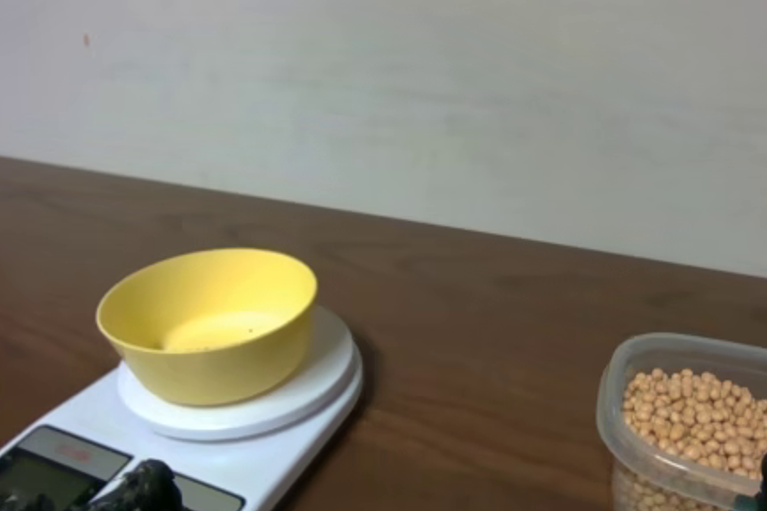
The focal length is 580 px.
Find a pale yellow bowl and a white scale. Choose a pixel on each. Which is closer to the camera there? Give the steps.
Pale yellow bowl: pixel (204, 319), depth ≈ 37.0 cm
White scale: pixel (239, 449), depth ≈ 30.7 cm
Compare the depths: 30.7 < 37.0
Closer to the camera: white scale
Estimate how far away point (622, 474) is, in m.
0.271
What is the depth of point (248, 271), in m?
0.370
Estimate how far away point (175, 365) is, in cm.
28.6
